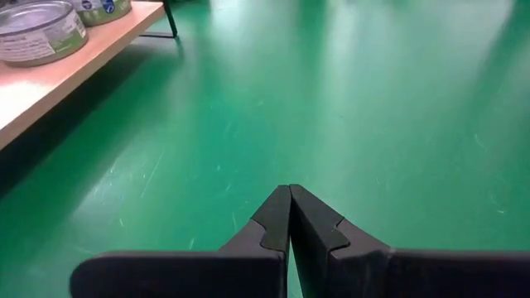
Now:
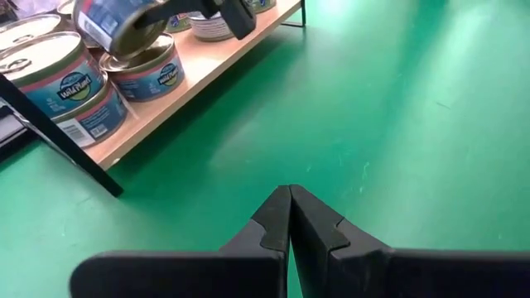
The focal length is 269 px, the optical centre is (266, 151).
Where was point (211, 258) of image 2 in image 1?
on the gripper
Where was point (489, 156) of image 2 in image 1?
[406, 177]
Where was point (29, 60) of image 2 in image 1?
out of view
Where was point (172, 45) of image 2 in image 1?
out of view
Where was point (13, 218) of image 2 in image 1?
out of view
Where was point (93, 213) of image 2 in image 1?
out of view
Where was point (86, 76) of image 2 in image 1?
out of view
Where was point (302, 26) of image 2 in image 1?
[174, 36]
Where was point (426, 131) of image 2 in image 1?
[333, 155]
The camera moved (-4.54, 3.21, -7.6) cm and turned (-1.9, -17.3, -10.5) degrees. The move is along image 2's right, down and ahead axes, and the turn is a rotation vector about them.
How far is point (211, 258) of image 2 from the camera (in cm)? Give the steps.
Same point in image 1: it moves with the camera, so can't triangulate
Depth by eye ≈ 3.4 cm
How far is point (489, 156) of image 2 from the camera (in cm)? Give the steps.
Same point in image 1: (406, 177)
Lens distortion: small
Without the rotation = (406, 177) rotated by (1.9, 17.3, 10.5) degrees = (522, 213)
Disparity in y = 213 − 156 = 57 px
Pixels from centre = 213 − 151 = 62 px
Depth = (focal length × move down − pixels from centre × move ahead) ÷ disparity = (269 × 3.21 − 62 × (-7.6)) ÷ 57 = (863.49 − (-471.2)) ÷ 57 = 1334.69 ÷ 57 = 23.4 cm
